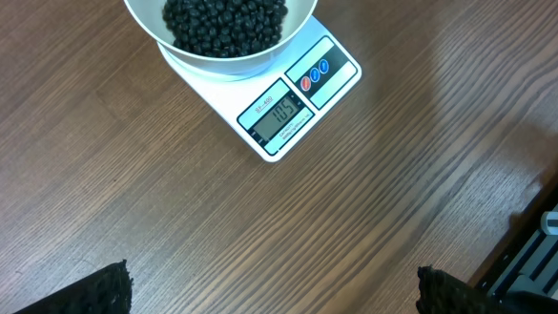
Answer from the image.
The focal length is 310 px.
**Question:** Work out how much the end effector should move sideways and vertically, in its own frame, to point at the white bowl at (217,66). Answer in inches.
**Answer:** 2.1 in left, then 1.5 in up

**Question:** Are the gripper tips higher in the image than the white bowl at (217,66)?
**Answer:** nope

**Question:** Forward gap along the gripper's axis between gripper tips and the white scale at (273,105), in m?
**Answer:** 0.255 m

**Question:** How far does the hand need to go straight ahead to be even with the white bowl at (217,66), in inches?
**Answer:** 8.0 in

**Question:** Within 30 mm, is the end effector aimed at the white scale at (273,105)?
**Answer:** yep

